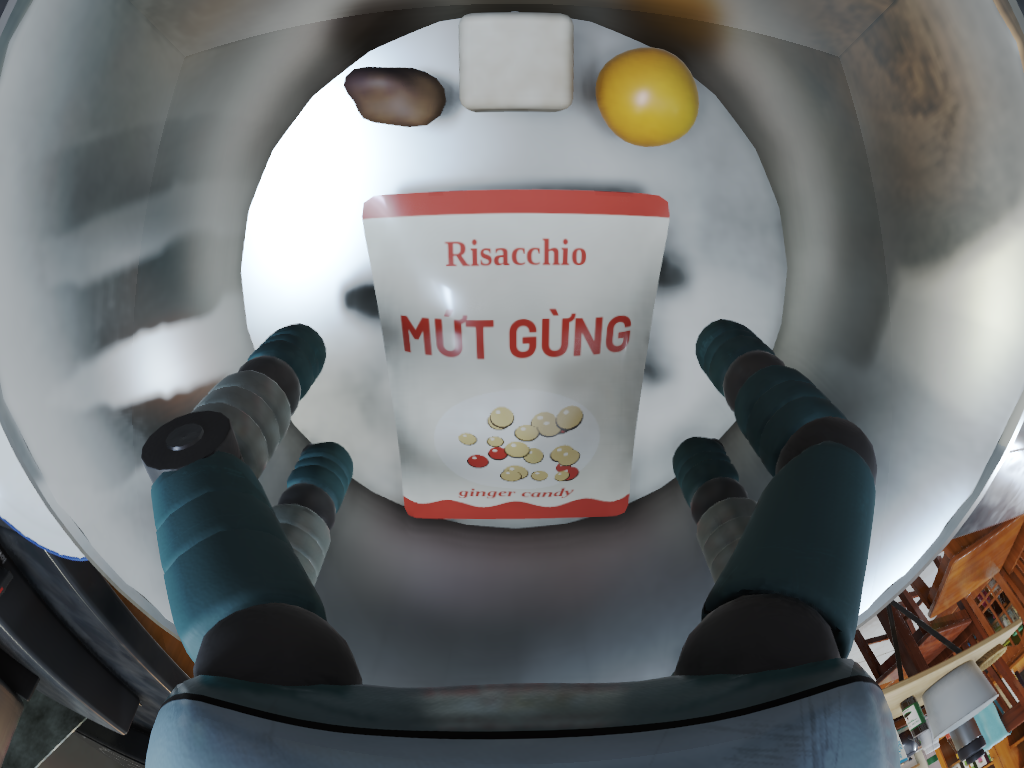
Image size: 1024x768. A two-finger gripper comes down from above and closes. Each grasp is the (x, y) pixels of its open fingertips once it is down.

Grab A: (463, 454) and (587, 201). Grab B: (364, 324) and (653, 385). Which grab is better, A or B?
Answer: B

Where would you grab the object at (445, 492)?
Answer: [[371, 373], [662, 372]]

